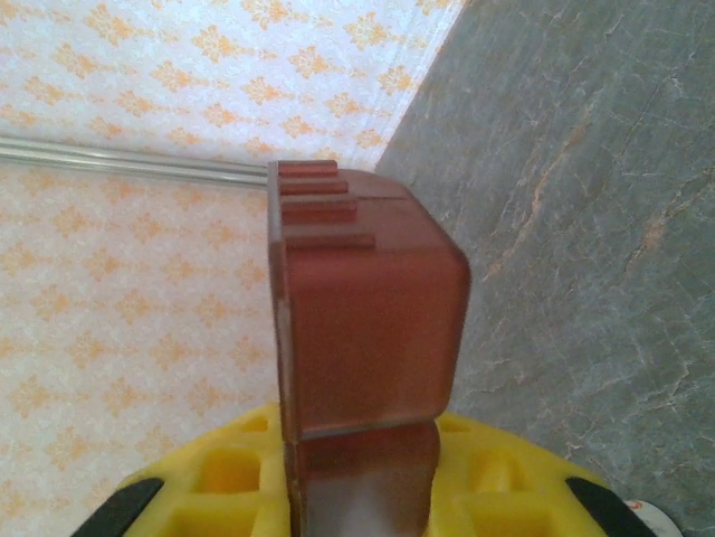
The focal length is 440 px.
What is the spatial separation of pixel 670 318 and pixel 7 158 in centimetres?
93.9

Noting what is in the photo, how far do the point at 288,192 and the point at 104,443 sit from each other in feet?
2.43

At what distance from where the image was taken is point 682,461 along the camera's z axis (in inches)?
8.66

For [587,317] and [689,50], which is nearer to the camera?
[689,50]

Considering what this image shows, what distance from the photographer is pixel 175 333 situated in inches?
28.49

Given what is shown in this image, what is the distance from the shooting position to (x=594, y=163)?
0.955 ft

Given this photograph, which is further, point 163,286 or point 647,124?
point 163,286

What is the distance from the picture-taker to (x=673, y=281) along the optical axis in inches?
9.11

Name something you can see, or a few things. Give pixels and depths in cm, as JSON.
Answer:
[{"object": "patterned wall", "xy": [123, 280], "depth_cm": 73.1}]

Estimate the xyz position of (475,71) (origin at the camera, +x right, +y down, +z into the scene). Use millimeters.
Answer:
(121, -207, 464)

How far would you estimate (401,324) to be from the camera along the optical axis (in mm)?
55

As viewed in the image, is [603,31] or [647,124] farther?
[603,31]

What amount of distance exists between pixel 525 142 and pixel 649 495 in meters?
0.27

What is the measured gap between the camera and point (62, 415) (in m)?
0.65

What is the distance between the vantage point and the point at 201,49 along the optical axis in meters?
0.57

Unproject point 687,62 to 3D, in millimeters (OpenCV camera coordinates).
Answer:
(174, -108, 232)

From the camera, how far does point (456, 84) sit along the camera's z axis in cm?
50.8

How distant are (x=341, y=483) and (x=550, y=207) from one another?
1.040 feet
